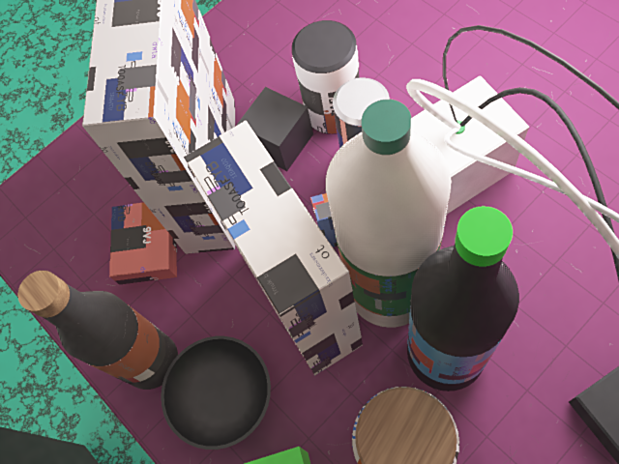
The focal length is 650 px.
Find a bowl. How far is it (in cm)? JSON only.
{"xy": [216, 392], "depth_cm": 64.6}
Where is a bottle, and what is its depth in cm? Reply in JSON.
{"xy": [462, 303], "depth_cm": 42.5}
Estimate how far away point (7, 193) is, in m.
0.774
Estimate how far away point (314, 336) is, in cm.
53.6
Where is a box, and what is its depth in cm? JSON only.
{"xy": [280, 245], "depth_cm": 46.7}
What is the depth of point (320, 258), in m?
0.459
